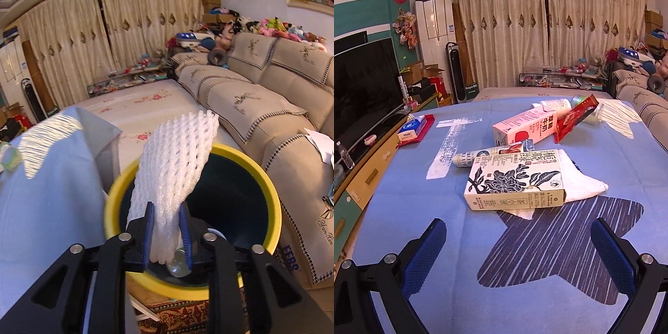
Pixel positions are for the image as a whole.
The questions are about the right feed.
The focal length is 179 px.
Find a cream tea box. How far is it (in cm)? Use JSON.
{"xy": [515, 178], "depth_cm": 20.9}
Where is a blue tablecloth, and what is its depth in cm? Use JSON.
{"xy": [402, 213], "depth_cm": 22.0}
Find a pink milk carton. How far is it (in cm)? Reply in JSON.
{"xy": [527, 126], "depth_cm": 28.0}
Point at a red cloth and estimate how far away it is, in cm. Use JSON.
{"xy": [427, 126], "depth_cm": 39.8}
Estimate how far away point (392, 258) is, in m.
0.060
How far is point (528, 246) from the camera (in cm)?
18.5
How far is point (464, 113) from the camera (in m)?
0.427
